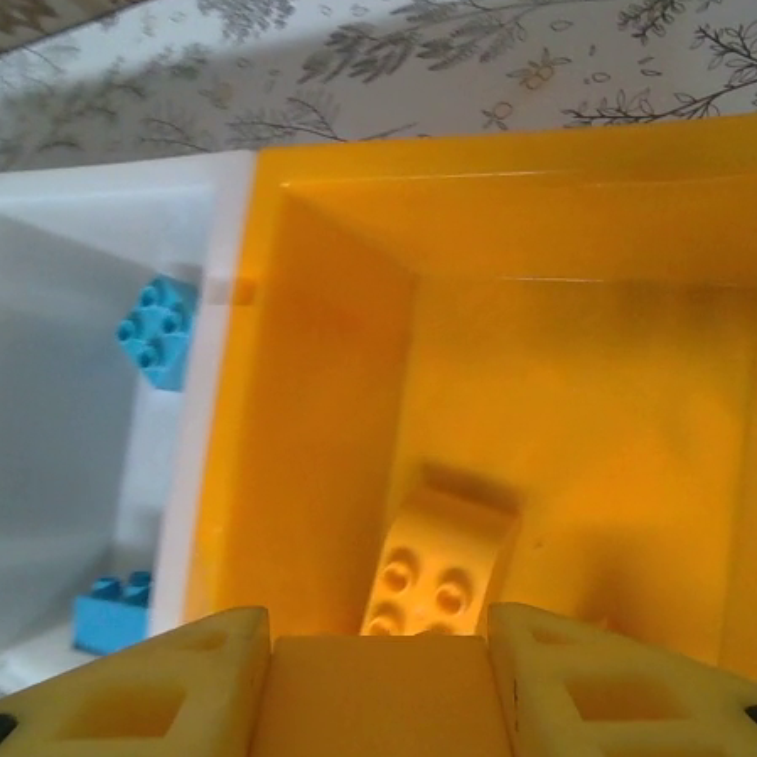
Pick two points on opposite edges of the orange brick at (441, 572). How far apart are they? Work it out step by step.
True size ~ 3.2 cm
Edge pixels: (382, 555), (494, 588)
Size in the image = sqrt((494 - 382)**2 + (588 - 555)**2) = 117 px
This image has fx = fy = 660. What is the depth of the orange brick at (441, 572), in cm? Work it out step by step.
Distance from the camera = focal length * true size / size in the image = 660 * 3.2 / 117 = 18.1 cm
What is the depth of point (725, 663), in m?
0.161
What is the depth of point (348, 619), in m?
0.195
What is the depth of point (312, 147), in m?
0.148
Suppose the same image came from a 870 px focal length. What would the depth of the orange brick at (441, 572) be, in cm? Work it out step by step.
Distance from the camera = focal length * true size / size in the image = 870 * 3.2 / 117 = 23.8 cm
